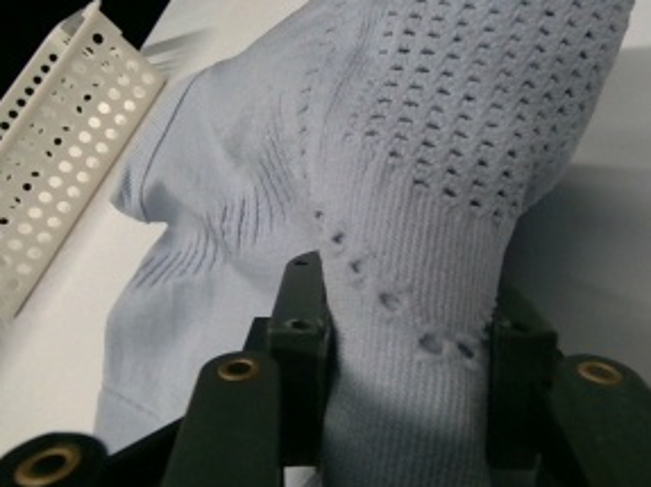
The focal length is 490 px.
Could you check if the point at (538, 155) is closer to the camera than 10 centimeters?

yes

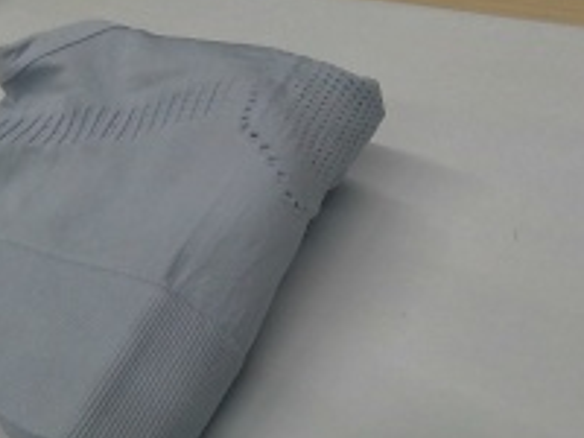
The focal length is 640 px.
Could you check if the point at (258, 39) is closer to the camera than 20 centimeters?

no

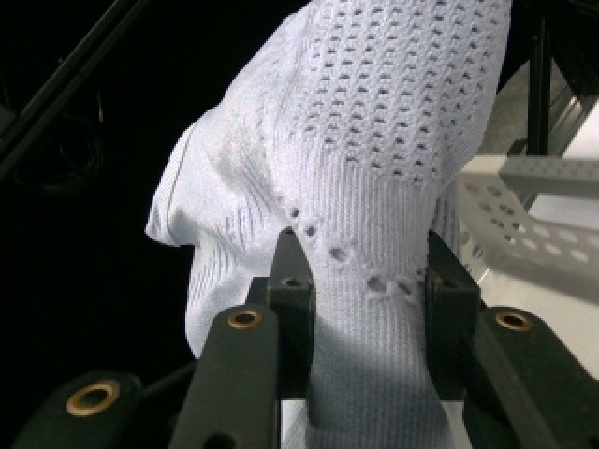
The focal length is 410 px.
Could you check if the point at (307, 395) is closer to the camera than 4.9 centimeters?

no

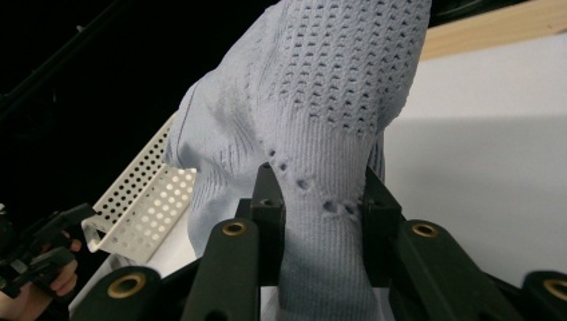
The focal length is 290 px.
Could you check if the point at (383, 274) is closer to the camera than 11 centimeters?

yes

